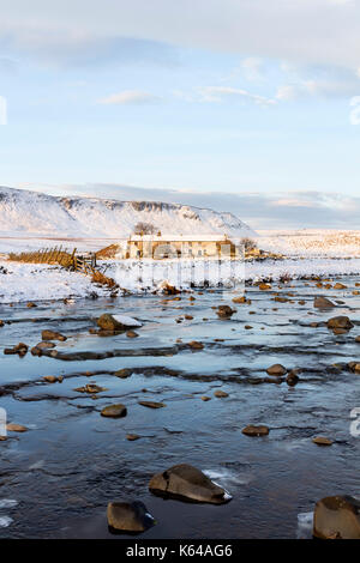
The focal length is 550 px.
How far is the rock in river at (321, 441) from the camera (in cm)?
732.8
